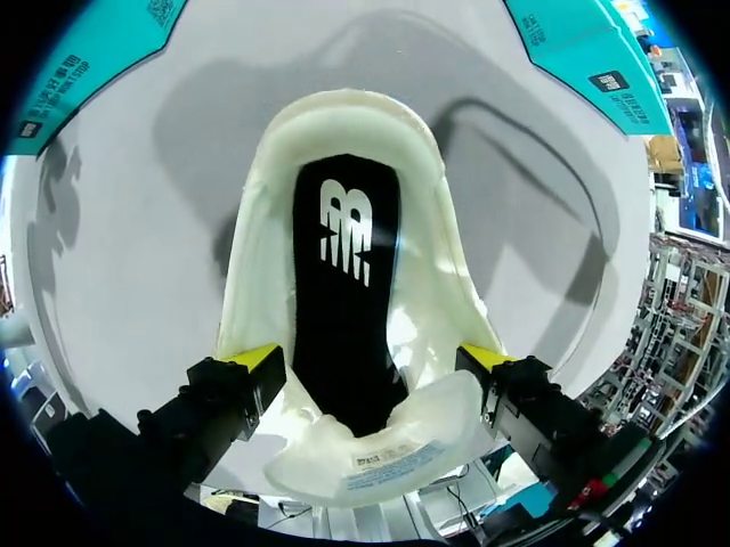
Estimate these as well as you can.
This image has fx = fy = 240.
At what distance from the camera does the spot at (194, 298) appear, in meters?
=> About 0.16 meters.
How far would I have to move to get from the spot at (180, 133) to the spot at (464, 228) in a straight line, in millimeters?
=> About 248 millimeters.
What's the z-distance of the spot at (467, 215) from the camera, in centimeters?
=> About 19 centimeters.
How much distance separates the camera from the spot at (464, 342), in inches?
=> About 4 inches.
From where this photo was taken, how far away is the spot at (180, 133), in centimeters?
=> About 13 centimeters.
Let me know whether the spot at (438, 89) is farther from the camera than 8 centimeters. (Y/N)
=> Y.
